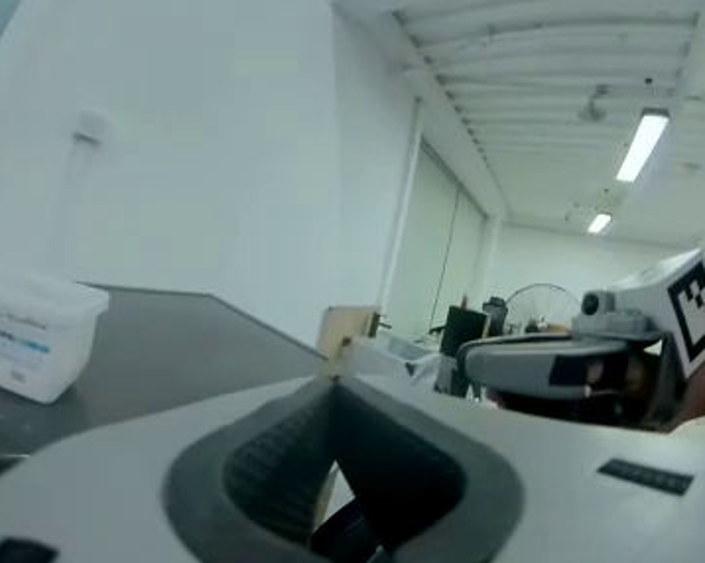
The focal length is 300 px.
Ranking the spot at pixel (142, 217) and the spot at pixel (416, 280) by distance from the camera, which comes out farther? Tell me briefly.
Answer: I'd go with the spot at pixel (416, 280).
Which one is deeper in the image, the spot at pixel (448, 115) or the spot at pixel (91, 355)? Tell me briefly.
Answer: The spot at pixel (448, 115), by depth.
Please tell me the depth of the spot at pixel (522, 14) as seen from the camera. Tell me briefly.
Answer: 1179 mm from the camera.
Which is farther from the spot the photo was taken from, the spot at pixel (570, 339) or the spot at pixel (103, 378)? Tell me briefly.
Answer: The spot at pixel (103, 378), it's more distant.
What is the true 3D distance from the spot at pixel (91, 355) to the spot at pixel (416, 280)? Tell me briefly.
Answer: That's roughly 2945 mm.
